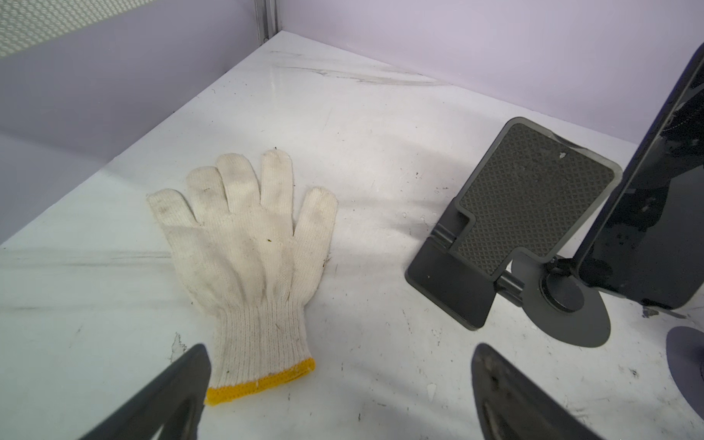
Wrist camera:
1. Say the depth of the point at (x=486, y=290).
22.3 centimeters
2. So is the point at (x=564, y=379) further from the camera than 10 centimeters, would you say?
Yes
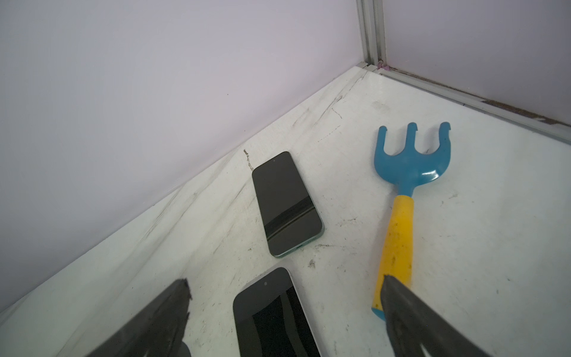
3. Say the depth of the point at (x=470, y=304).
15.0 centimeters
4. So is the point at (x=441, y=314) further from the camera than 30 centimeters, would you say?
No
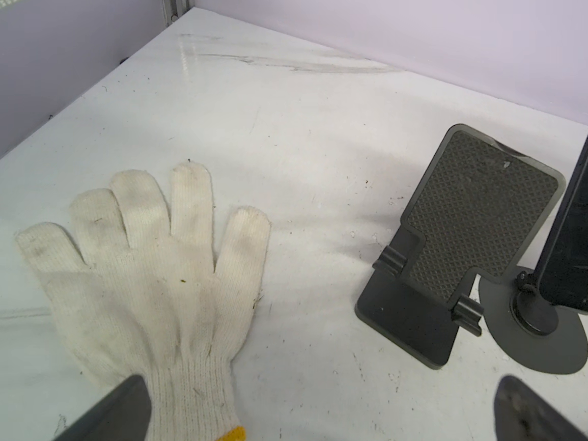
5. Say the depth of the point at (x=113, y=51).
45.0 centimeters
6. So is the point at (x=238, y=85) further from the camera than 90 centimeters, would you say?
No
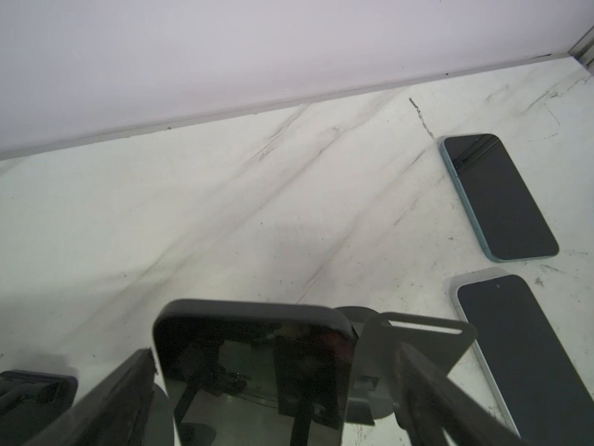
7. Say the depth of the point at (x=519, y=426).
22.2 centimeters
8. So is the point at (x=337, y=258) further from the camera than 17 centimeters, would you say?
Yes
